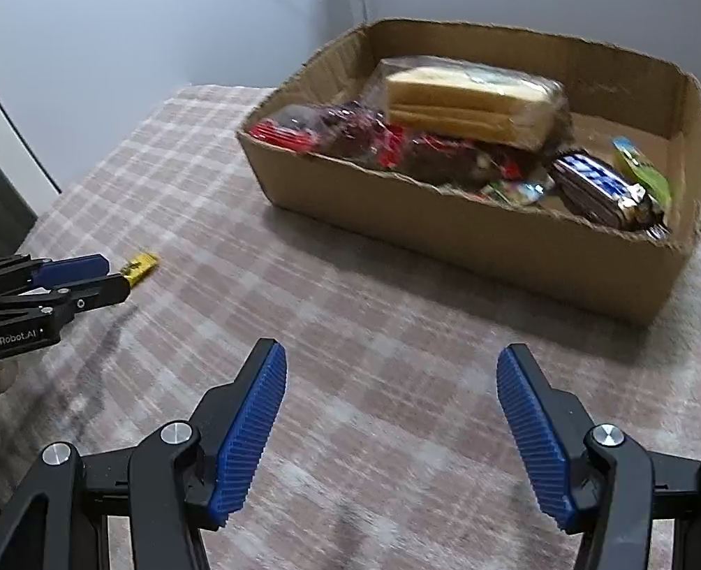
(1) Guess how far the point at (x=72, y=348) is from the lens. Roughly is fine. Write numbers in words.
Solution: Ten inches
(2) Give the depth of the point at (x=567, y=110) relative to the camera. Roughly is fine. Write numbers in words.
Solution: Ten inches
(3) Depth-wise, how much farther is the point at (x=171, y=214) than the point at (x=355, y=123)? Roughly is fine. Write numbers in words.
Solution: Four inches
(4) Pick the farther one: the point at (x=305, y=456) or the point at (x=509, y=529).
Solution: The point at (x=305, y=456)
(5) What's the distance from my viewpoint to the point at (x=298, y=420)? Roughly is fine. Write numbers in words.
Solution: Eight inches
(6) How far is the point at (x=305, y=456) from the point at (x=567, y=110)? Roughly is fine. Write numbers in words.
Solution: Eleven inches
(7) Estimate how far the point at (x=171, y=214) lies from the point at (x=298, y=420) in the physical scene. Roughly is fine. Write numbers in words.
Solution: Eight inches
